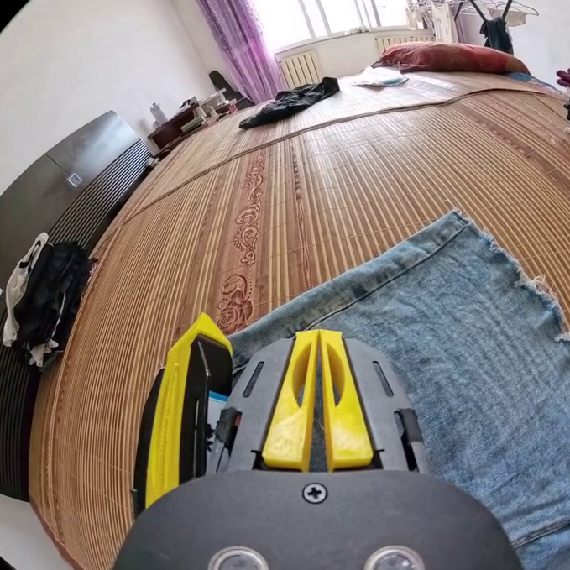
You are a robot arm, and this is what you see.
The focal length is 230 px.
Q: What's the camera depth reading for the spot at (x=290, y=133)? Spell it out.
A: Six hundred five millimetres.
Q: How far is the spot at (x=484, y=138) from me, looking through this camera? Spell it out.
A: Three hundred twenty-five millimetres.
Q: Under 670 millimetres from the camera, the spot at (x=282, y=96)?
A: No.
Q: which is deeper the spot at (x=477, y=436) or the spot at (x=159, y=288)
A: The spot at (x=159, y=288).
